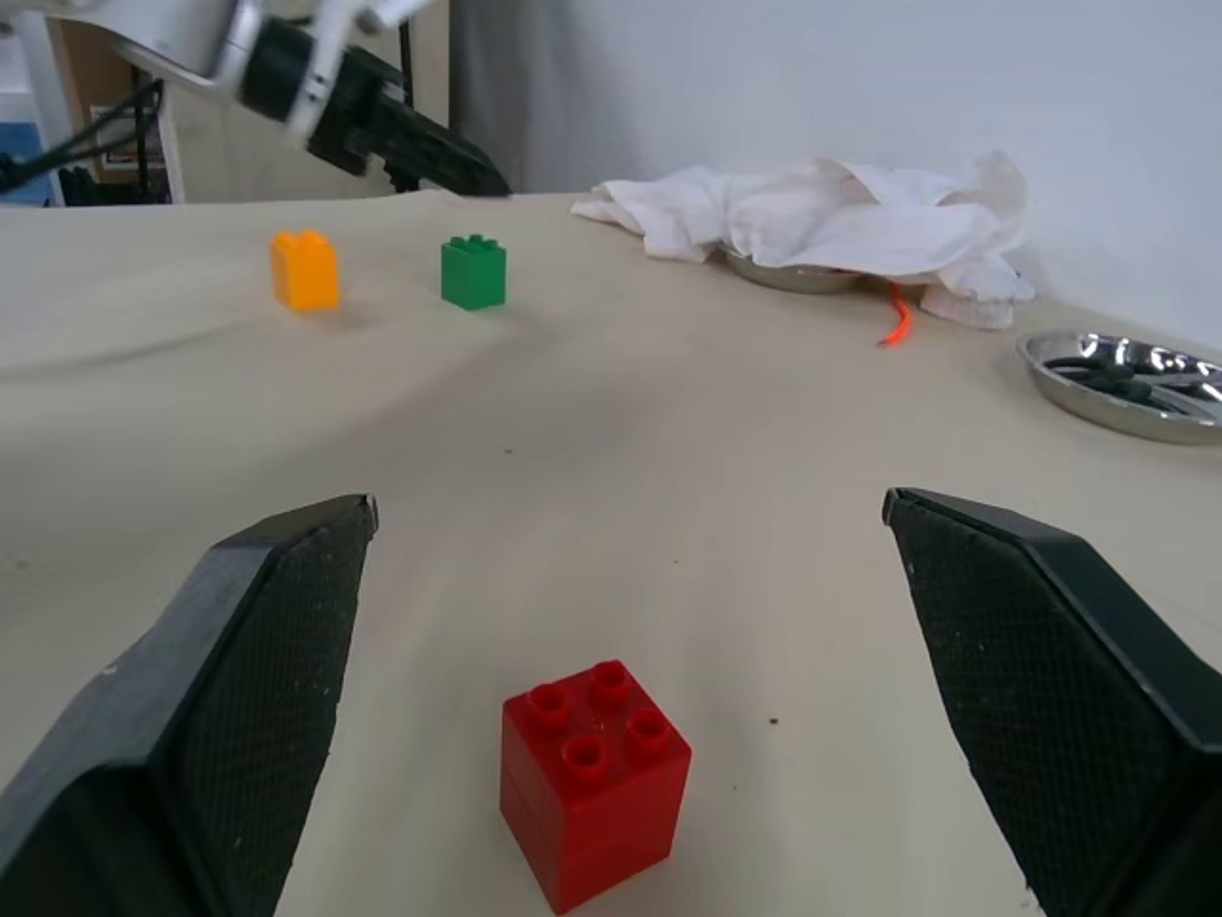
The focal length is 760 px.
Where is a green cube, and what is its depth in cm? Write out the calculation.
Location: (472, 262)
Endpoints: (474, 235), (474, 310)
Apparent size = 310 − 235 = 75 px
Physical size ≈ 4.8 cm
Depth = focal length × physical size ÷ apparent size = 760 × 4.8 ÷ 75 = 48.6 cm
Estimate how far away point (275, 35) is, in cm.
33.2
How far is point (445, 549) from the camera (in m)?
0.273
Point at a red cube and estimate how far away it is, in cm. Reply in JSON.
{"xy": [596, 763], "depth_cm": 15.7}
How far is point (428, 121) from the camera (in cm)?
37.8
